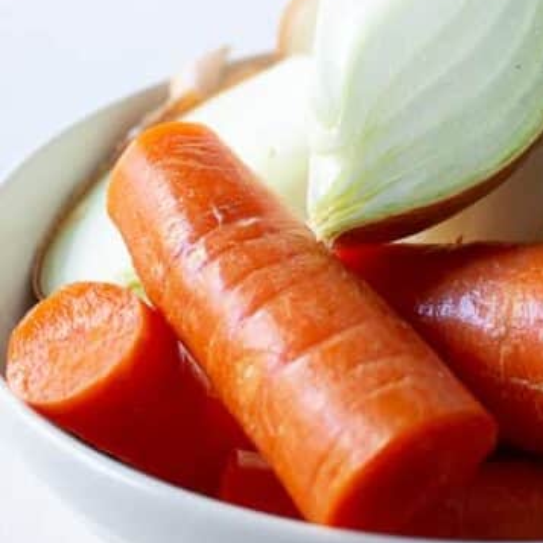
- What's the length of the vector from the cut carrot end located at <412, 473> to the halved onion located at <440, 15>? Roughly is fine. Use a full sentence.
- The vector from the cut carrot end located at <412, 473> to the halved onion located at <440, 15> has a length of 77mm.
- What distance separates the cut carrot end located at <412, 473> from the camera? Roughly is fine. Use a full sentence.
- The cut carrot end located at <412, 473> appears at a camera distance of 385mm.
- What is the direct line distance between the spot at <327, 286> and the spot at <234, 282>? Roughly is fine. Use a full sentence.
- The estimated distance from the spot at <234, 282> to the spot at <327, 286> is 15mm.
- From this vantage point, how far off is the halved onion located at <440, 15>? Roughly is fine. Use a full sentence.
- From where the picture was taken, the halved onion located at <440, 15> is about 422mm away.
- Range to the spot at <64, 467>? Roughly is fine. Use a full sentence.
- From where the picture was taken, the spot at <64, 467> is about 389mm away.
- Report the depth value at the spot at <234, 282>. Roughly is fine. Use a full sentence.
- The spot at <234, 282> lies at roughly 415mm from the camera.
